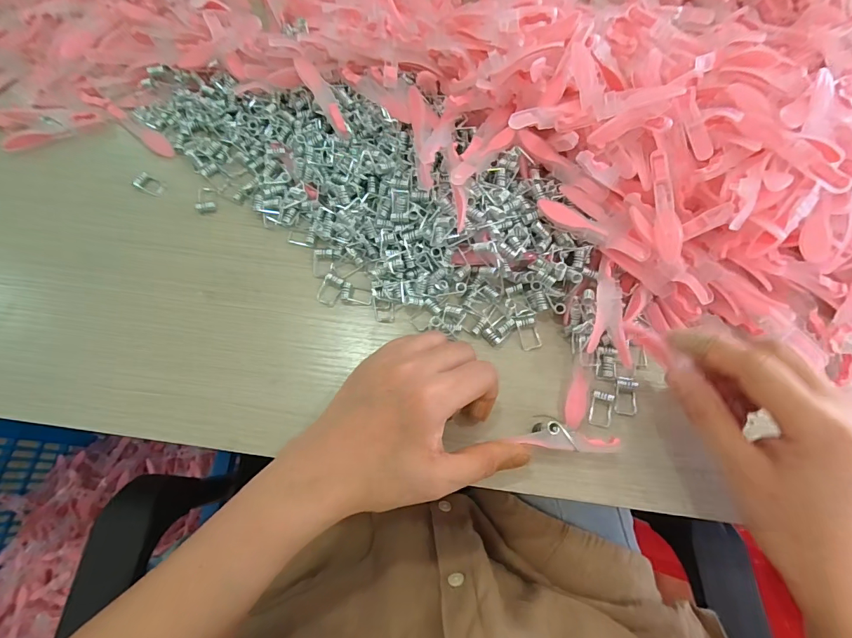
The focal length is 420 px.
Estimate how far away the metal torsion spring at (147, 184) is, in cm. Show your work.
Opposite edges: (134, 177), (162, 193)
Physical span ≈ 2.6 cm
Span in pixels = sqrt((162 - 134)^2 + (193 - 177)^2) = 32 px
Depth = focal length * physical span / span in pixels = 420 * 2.6 / 32 = 34.1 cm
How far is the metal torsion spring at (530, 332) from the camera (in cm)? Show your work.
Opposite edges: (524, 318), (533, 350)
Physical span ≈ 2.3 cm
Span in pixels = sqrt((533 - 524)^2 + (350 - 318)^2) = 33 px
Depth = focal length * physical span / span in pixels = 420 * 2.3 / 33 = 29.3 cm
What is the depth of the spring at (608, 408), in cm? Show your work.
Opposite edges: (603, 391), (598, 426)
Physical span ≈ 2.3 cm
Span in pixels = sqrt((603 - 598)^2 + (426 - 391)^2) = 35 px
Depth = focal length * physical span / span in pixels = 420 * 2.3 / 35 = 27.6 cm
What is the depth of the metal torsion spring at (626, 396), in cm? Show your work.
Opposite edges: (627, 377), (625, 415)
Physical span ≈ 2.5 cm
Span in pixels = sqrt((627 - 625)^2 + (415 - 377)^2) = 38 px
Depth = focal length * physical span / span in pixels = 420 * 2.5 / 38 = 27.6 cm
